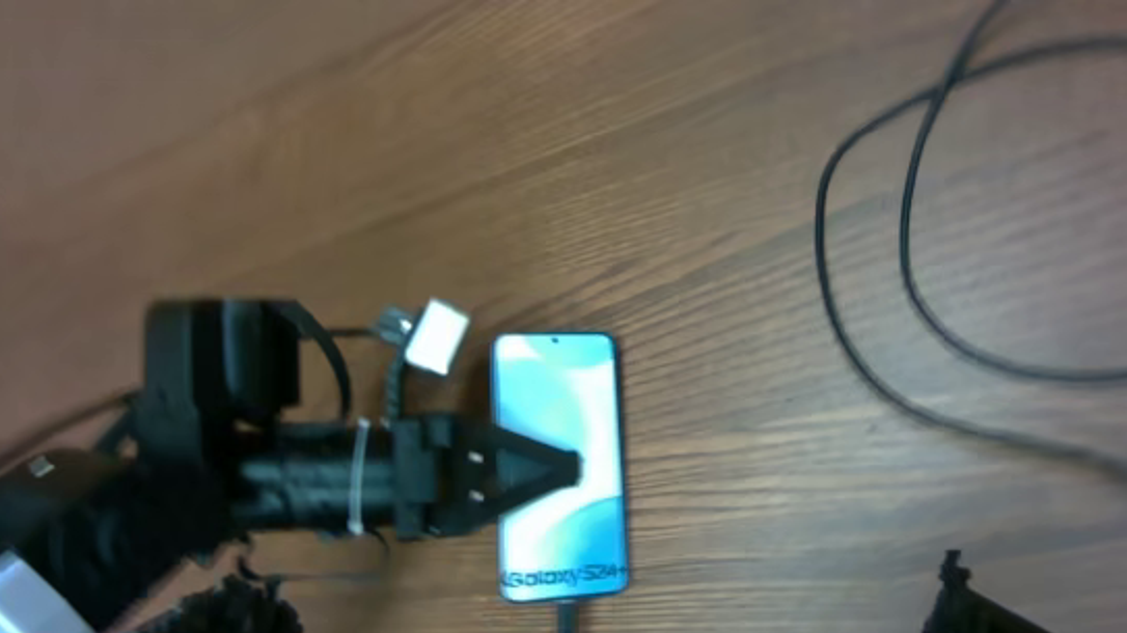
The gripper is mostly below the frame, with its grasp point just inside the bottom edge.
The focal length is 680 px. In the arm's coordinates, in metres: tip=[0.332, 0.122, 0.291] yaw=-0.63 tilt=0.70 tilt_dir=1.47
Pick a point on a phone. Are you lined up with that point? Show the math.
Phone: pixel (555, 366)
Spot straight below the gripper: (821, 516)
Gap right in the image ≈ -0.157 m
Gap up in the image ≈ 0.090 m
Image right, in the arm's axes = (cos(yaw), sin(yaw)) = (cos(-0.63), sin(-0.63)) = (0.808, -0.589)
Image up, in the arm's axes = (-sin(yaw), cos(yaw)) = (0.589, 0.808)
Move = gap right · image right + gap up · image up = -0.157 · (0.808, -0.589) + 0.090 · (0.589, 0.808) = (-0.074, 0.165) m
Goal = tip + move = (0.332, 0.122) + (-0.074, 0.165) = (0.258, 0.287) m
Length of the move = √((-0.074)² + 0.165²) = 0.181 m
Lined up (within 0.02 m)? 0.181 ≥ 0.02, so no
